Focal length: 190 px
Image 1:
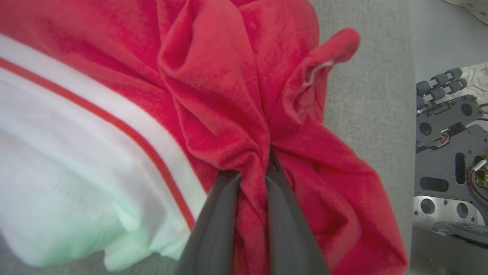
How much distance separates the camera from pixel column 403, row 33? 14.7 cm
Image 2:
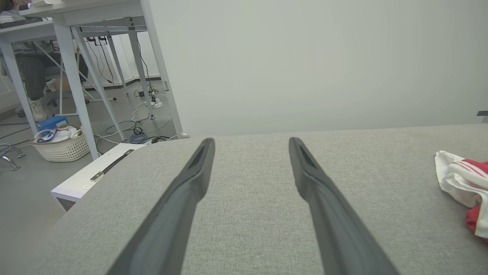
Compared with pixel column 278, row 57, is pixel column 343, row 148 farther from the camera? Nope
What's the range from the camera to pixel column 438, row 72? 57.7 cm
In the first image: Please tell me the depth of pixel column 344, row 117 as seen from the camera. 12.7 cm
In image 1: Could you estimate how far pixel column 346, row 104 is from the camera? 12.9 cm
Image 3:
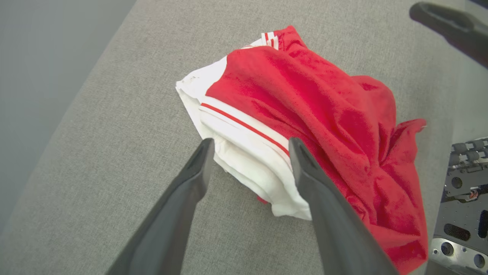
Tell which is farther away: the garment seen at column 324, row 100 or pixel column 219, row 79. Pixel column 219, row 79
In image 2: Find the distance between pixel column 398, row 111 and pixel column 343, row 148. 46.5 cm
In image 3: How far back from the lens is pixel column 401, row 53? 22.8 cm
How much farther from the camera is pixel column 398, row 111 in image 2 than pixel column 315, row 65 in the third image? 46.8 cm
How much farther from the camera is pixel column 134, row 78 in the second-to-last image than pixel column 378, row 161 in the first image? 262.4 cm
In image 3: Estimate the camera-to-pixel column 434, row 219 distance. 18.7 cm
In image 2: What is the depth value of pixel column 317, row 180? 7.5 cm
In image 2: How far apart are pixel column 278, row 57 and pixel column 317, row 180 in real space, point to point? 58.2 cm
